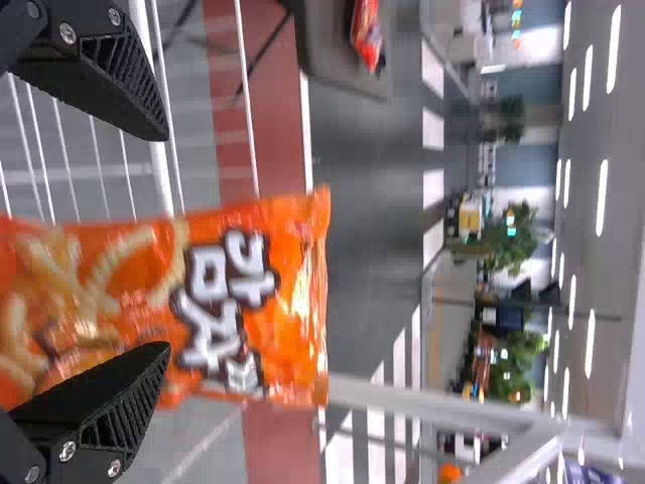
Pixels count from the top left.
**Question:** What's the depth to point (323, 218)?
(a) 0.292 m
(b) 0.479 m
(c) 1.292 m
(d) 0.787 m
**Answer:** a

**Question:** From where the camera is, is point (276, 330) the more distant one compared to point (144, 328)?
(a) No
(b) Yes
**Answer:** b

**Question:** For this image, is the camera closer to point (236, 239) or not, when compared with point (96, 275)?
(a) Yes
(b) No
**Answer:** b

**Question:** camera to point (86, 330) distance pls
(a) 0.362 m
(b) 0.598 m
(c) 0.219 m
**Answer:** c

